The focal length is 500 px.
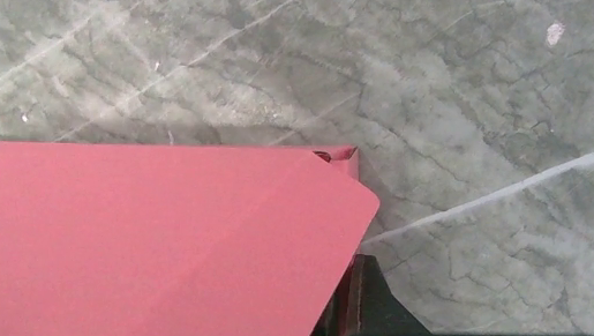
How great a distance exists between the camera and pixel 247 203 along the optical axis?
0.432 feet

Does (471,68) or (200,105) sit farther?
(200,105)

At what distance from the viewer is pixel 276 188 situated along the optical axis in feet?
0.456

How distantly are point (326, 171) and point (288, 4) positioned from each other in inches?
1.96

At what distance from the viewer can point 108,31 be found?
0.587 ft

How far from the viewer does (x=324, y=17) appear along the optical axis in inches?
5.80

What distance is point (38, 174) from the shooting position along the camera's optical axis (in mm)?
168

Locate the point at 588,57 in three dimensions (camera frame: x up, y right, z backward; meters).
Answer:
(0.029, 0.074, -0.120)

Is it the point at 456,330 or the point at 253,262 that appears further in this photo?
the point at 456,330

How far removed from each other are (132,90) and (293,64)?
0.199 feet

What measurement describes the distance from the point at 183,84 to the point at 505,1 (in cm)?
10.2

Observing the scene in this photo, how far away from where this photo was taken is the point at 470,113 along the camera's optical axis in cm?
13.5

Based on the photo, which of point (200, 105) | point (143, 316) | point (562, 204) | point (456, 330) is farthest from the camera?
point (200, 105)

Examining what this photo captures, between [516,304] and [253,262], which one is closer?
[253,262]

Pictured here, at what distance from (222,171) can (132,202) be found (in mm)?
26

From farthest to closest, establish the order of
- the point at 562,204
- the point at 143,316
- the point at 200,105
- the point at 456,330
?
the point at 200,105
the point at 456,330
the point at 562,204
the point at 143,316

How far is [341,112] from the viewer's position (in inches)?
5.94

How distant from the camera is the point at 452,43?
0.134m

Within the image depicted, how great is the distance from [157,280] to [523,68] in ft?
0.338

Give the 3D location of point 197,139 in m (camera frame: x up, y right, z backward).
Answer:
(0.009, -0.032, -0.174)

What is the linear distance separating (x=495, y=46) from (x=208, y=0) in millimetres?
87

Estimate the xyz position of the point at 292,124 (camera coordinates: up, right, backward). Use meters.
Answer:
(0.013, -0.001, -0.158)

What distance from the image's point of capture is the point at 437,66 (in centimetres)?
13.6
